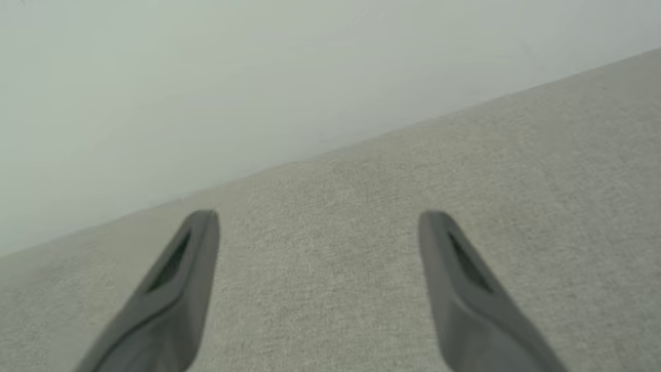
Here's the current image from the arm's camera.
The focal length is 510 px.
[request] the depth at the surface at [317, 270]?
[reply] about 12.6 inches
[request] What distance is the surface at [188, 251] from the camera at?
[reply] about 3.7 inches
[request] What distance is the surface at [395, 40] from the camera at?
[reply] about 23.9 inches
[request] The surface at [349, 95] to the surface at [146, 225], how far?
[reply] about 12.0 inches
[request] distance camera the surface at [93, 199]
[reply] about 29.6 inches
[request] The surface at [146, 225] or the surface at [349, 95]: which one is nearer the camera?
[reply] the surface at [146, 225]
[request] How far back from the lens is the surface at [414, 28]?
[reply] about 23.6 inches
